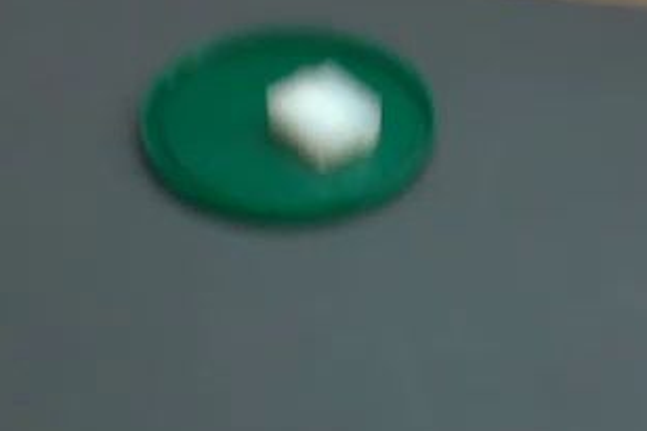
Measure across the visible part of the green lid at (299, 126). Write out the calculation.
Physical size ≈ 8.6 cm
Edge pixels: (139, 126), (435, 126)
Apparent size = 435 − 139 = 296 px
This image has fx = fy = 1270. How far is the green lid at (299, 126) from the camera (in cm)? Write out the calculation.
Distance = focal length × physical size / apparent size = 1270 × 8.6 / 296 = 36.9 cm
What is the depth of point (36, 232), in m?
0.346
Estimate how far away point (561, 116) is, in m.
0.399
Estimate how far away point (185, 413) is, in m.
0.308
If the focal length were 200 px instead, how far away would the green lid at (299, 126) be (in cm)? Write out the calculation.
Distance = focal length × physical size / apparent size = 200 × 8.6 / 296 = 5.8 cm
